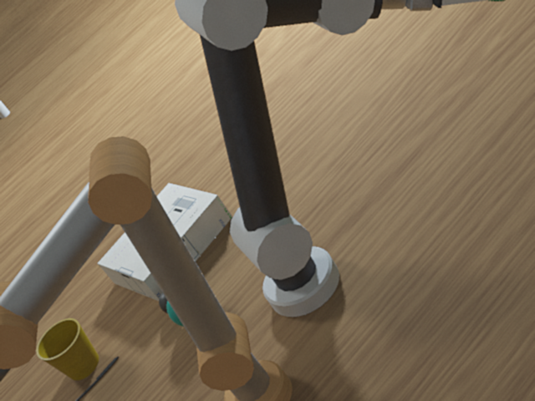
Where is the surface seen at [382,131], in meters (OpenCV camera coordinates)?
(0.207, -0.124, 1.736)

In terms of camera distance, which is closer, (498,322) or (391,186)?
(498,322)

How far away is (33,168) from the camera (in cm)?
229.7

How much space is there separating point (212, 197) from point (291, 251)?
34.4cm

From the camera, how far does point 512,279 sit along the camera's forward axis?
1.34m

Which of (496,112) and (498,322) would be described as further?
(496,112)

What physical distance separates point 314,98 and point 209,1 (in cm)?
73.0

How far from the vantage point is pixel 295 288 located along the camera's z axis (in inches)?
58.56

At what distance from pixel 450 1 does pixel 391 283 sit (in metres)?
0.43

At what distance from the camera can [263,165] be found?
53.83 inches

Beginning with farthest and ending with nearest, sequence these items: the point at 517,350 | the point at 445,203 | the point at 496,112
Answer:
1. the point at 496,112
2. the point at 445,203
3. the point at 517,350

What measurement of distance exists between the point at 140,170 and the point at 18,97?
1640 millimetres

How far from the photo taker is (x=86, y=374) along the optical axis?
1635 millimetres

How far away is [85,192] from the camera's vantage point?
1137mm

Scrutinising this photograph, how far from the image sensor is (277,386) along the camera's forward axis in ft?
4.47

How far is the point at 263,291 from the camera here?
1527mm

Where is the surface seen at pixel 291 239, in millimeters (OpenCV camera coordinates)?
(35, 57, 1422)

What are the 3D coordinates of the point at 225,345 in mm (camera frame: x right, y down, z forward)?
(-57, 195, 1297)

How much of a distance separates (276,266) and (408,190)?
11.56 inches

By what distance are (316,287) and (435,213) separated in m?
0.23

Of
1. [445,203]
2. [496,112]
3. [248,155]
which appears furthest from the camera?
[496,112]

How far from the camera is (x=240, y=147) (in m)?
1.35
